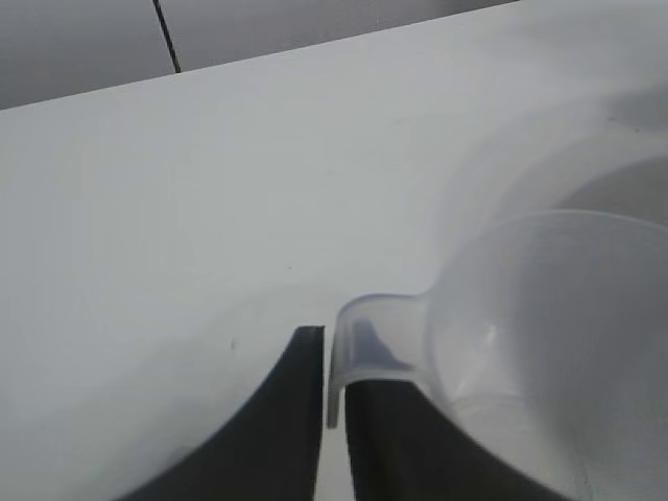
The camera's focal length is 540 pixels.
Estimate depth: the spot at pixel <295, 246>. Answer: 242mm
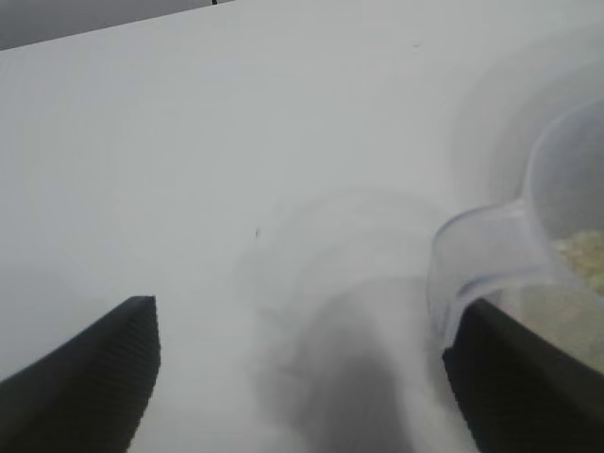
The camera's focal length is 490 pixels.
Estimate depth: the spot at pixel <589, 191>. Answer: 202mm
